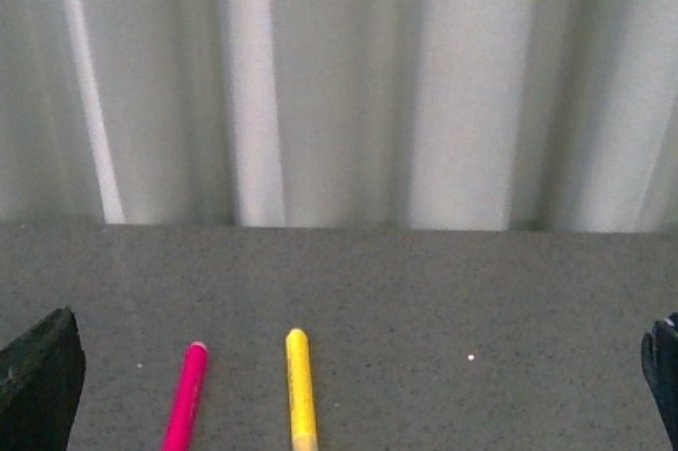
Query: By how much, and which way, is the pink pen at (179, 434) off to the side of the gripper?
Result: 82 mm to the left
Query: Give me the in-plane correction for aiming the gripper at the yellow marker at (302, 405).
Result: 6 mm to the left, 283 mm down
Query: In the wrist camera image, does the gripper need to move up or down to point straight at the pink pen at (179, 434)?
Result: down
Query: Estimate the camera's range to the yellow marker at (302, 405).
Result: approx. 449 mm
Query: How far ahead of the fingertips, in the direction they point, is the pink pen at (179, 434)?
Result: approx. 215 mm
